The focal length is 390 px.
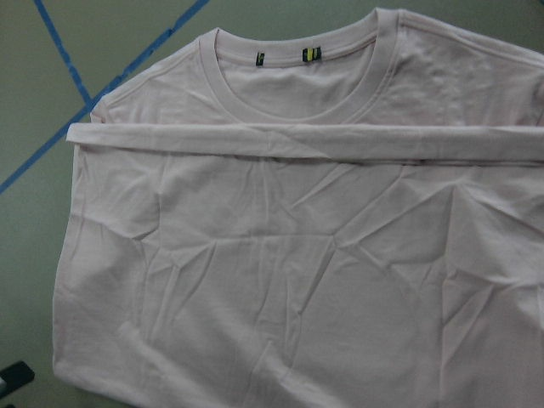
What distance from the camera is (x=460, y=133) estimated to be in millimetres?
306

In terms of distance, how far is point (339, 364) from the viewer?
330 millimetres

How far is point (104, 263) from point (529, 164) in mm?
404

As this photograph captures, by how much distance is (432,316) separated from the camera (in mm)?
307

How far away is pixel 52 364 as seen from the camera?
1.453 feet

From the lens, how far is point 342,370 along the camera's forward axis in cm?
32.9

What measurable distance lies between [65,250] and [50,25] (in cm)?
27.3

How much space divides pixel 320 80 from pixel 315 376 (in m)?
0.258

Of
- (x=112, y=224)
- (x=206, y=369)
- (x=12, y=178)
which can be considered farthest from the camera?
(x=12, y=178)

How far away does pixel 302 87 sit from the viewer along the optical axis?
14.05 inches

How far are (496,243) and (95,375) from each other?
0.405 m

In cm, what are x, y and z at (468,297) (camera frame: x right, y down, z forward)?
(14.9, 7.2, 29.8)

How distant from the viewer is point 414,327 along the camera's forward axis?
311 millimetres

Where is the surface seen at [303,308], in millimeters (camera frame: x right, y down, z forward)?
(26, 93, 346)

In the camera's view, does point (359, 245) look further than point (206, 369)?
No

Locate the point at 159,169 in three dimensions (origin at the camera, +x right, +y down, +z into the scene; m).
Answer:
(-0.117, -0.034, 0.405)

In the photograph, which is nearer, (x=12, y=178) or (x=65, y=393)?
(x=65, y=393)

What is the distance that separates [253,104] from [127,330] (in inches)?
10.36

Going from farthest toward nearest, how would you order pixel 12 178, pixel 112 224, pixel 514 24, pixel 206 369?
pixel 12 178, pixel 112 224, pixel 206 369, pixel 514 24

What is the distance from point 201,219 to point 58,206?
19.1cm

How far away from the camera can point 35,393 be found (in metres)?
0.450

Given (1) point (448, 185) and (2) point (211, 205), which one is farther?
(2) point (211, 205)

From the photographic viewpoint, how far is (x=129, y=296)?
408mm
